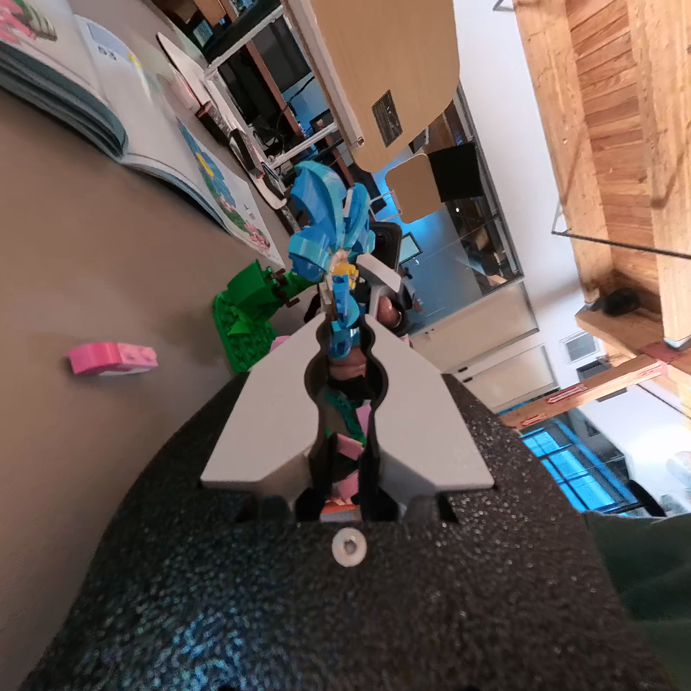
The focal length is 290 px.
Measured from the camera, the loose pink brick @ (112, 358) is 0.097m away.
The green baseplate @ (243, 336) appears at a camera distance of 0.181m.
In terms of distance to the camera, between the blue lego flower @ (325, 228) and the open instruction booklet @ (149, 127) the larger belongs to the open instruction booklet.
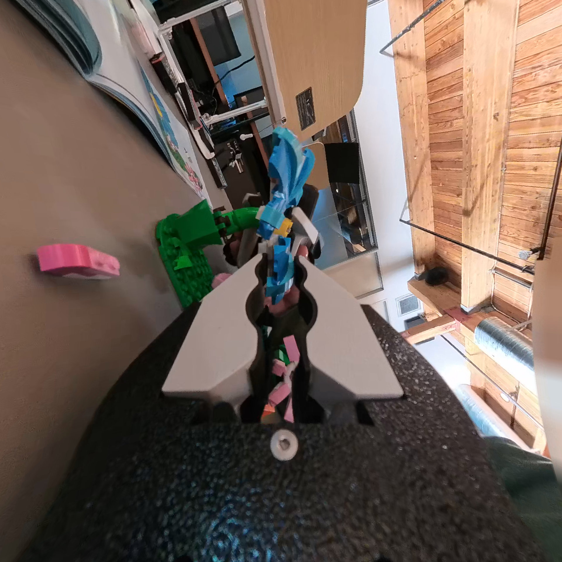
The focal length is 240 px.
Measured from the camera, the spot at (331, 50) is 0.450m away.
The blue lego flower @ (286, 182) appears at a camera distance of 0.133m.
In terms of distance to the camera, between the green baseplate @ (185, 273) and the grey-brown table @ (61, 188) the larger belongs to the green baseplate.
